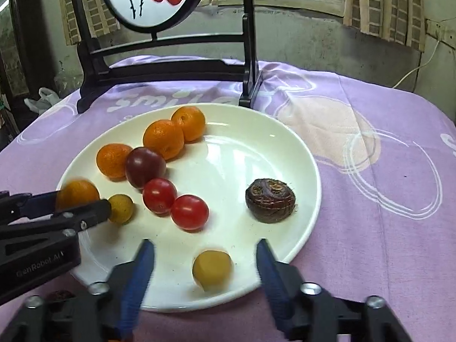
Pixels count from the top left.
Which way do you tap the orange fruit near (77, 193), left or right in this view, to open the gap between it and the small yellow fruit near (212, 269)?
Left.

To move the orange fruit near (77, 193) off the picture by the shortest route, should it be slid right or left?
Left.

